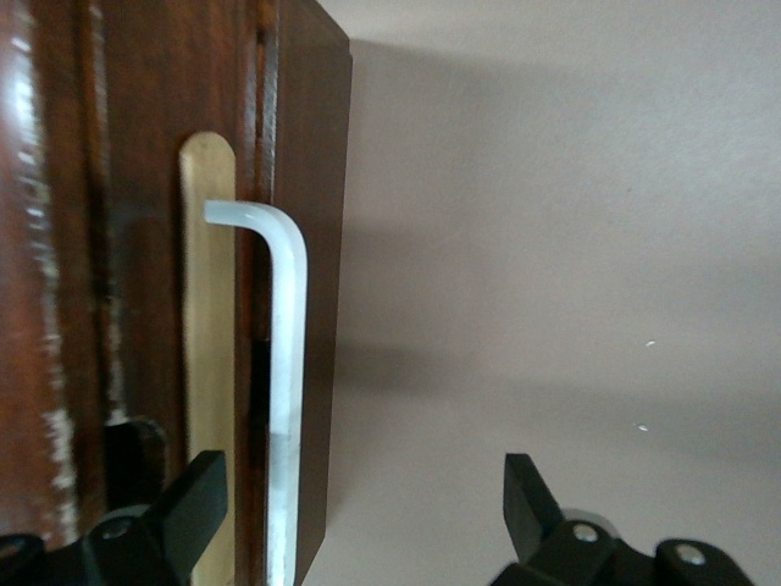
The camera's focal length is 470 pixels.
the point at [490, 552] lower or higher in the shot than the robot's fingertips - lower
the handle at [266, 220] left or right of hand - left
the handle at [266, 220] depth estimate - 5.8 inches
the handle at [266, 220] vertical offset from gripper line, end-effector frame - up 3.5 inches
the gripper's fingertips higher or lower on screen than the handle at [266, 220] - lower
